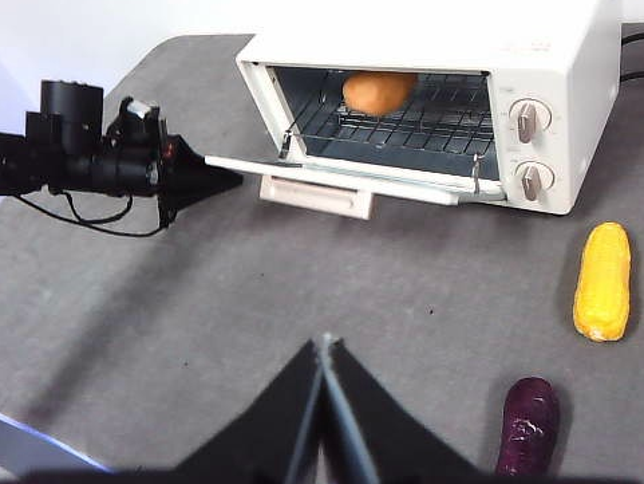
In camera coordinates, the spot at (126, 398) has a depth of 26.2 in.
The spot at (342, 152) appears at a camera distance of 29.3 in.
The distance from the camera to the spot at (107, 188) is 26.3 in.
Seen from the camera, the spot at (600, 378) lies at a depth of 20.6 in.
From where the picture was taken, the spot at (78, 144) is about 24.9 in away.
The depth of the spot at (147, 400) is 25.8 in.
